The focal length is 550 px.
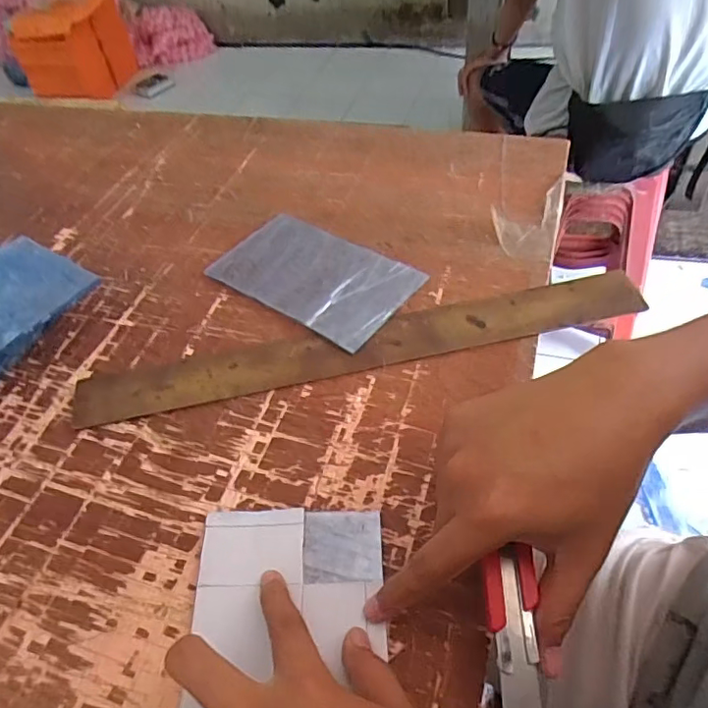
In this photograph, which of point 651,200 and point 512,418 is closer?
point 512,418

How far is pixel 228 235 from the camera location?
1.777 ft

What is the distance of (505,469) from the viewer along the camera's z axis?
250mm

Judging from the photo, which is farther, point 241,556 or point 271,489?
point 271,489

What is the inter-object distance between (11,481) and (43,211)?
35.0 cm

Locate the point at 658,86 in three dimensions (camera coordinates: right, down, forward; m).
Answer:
(0.553, -0.481, 1.053)

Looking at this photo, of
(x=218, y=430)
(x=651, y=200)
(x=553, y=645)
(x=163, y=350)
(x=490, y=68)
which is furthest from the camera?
(x=490, y=68)

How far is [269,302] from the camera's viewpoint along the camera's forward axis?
461 mm

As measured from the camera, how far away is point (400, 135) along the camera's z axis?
2.108 feet

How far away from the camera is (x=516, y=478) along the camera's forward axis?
24.6 cm

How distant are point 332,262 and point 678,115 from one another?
36.15 inches

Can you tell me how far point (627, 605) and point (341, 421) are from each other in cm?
29.8

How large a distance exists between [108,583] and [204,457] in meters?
0.097

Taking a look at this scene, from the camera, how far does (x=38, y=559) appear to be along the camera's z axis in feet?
1.072

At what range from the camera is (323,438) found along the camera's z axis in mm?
375

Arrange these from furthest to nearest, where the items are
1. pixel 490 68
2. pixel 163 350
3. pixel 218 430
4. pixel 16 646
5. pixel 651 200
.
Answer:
pixel 490 68 > pixel 651 200 > pixel 163 350 > pixel 218 430 > pixel 16 646

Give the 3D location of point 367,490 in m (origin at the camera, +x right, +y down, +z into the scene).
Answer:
(0.009, 0.088, 0.346)

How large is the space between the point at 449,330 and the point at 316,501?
17.3cm

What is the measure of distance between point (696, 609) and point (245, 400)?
1.243 ft

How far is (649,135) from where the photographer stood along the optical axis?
1.077m

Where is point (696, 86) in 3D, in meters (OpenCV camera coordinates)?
(0.633, -0.489, 1.072)

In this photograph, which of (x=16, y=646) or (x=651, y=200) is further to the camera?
(x=651, y=200)

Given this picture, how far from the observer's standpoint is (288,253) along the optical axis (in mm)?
507
